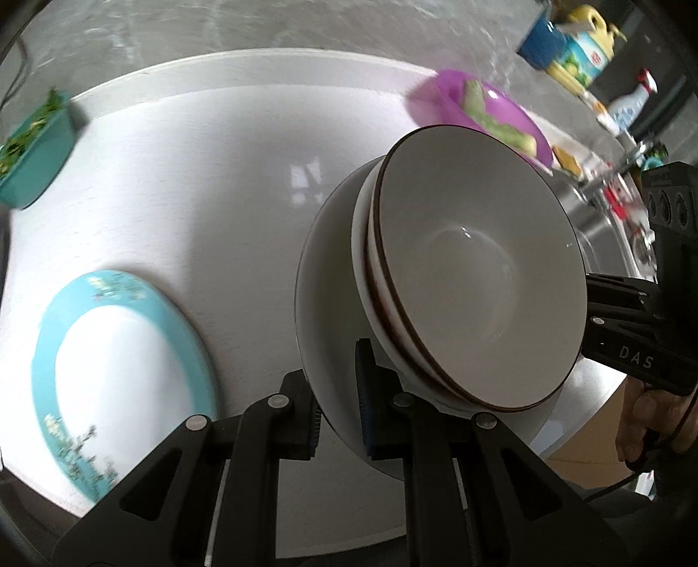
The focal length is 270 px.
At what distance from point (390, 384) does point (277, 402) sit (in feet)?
0.127

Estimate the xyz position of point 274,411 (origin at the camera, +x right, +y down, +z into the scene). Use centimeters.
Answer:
(-2.2, 3.8, 7.2)

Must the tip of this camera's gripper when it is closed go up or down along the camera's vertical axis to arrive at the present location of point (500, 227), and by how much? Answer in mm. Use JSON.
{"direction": "up", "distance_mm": 68}

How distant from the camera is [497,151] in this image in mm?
126

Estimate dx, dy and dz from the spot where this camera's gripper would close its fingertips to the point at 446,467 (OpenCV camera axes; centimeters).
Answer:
(2.4, 1.0, -8.0)

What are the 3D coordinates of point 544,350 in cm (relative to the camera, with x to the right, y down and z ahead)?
(10.9, 3.7, 11.4)

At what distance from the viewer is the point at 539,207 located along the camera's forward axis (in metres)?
0.135

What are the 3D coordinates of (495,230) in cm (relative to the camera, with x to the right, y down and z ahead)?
(9.0, -3.2, 14.2)

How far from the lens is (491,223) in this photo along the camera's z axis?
0.463ft

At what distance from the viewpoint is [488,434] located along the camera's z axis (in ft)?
0.208

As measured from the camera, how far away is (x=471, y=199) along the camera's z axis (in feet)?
0.438

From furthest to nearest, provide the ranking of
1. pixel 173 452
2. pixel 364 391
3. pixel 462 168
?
pixel 462 168 > pixel 364 391 > pixel 173 452

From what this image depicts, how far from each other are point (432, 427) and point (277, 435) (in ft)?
0.146

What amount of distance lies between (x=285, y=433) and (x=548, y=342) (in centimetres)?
14.0

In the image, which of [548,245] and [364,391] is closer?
[364,391]

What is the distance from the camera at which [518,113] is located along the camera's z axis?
15.14 inches

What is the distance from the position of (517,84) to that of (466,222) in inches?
19.33

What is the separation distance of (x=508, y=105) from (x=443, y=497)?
620mm

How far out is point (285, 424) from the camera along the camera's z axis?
0.072 m

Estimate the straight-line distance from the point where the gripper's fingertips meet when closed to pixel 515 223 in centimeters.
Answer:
12.6

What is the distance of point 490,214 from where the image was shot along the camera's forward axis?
138 mm

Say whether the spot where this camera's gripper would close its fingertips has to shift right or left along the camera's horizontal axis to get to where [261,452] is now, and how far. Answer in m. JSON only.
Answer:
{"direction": "left", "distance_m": 0.021}

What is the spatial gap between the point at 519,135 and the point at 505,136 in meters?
0.039

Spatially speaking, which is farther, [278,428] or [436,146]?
[436,146]

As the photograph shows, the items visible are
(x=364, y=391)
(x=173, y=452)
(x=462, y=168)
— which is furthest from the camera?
(x=462, y=168)

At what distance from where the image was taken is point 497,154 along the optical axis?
12.6 centimetres
